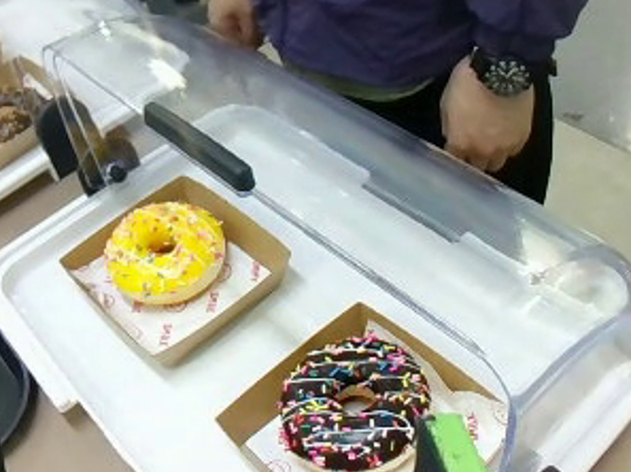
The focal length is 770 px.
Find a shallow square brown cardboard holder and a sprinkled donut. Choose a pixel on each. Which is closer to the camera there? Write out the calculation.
Shallow square brown cardboard holder: pixel (241, 228), depth ≈ 60.9 cm
Sprinkled donut: pixel (368, 368), depth ≈ 46.7 cm
Comparison: 46.7 < 60.9
Closer: sprinkled donut
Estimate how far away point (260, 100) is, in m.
0.51
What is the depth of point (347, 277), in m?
0.57
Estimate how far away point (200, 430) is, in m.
0.50
